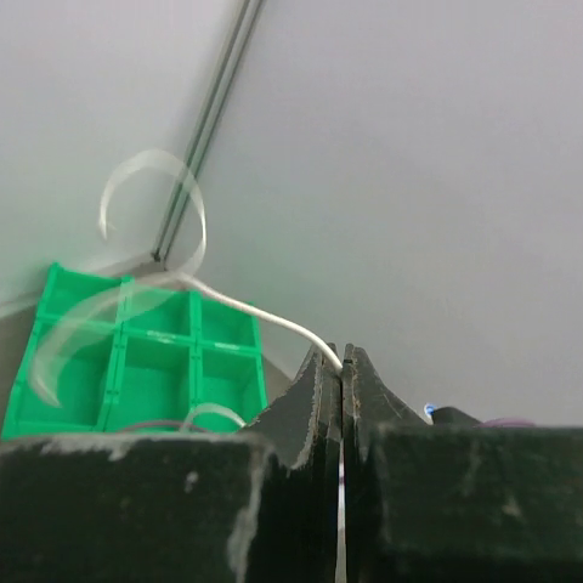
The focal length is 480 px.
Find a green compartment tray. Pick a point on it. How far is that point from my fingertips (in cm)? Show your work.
Where the fingertips would meet: pixel (339, 352), depth ≈ 14.9 cm
Green compartment tray: pixel (156, 355), depth ≈ 81.4 cm
Forward = object depth − fingertip depth = 81.4 − 14.9 = 66.5 cm
Right of the fingertips ≈ -32.8 cm
Down from the fingertips ≈ 8.7 cm
Total distance = √(forward² + right² + down²) = √(66.5² + (-32.8)² + 8.7²) = 74.7 cm
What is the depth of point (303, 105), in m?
0.833
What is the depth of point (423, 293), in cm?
84.6
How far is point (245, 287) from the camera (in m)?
1.024
